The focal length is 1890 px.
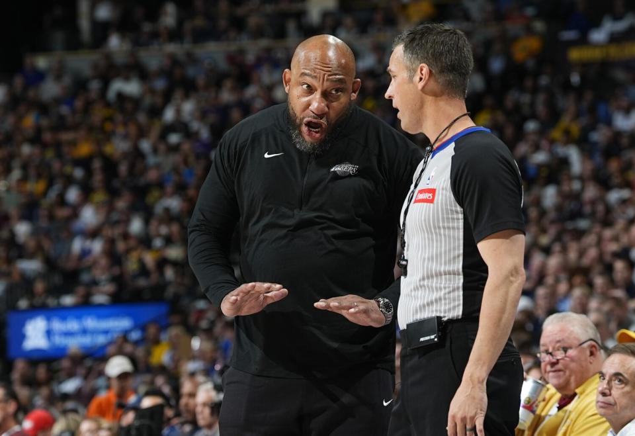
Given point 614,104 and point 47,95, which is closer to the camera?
point 614,104

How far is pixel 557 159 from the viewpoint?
28.5m

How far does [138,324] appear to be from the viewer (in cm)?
2673

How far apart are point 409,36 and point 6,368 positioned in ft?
72.7

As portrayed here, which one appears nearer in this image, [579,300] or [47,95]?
[579,300]

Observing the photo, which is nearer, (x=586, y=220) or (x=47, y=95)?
(x=586, y=220)

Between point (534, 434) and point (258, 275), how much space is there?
2.33m

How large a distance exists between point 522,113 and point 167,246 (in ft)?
21.4

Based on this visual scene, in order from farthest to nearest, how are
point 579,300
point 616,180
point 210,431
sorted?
point 616,180 > point 579,300 > point 210,431

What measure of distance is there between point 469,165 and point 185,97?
107 ft

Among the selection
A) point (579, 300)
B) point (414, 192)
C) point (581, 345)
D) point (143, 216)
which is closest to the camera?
point (414, 192)

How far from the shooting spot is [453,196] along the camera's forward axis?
18.4 ft

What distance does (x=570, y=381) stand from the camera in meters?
9.07

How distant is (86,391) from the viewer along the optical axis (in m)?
22.5

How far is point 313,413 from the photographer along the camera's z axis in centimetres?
671

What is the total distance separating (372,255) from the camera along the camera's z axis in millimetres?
6922

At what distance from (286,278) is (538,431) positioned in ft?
7.83

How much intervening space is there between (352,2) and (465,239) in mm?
35716

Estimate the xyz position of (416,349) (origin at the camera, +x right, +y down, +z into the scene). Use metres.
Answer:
(0.30, 0.40, 5.75)

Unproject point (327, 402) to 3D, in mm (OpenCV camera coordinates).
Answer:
(34, 655, 6699)

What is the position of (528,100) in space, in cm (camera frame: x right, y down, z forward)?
(360, -199, 3216)

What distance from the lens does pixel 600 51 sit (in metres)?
32.6

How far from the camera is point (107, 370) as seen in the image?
760 inches
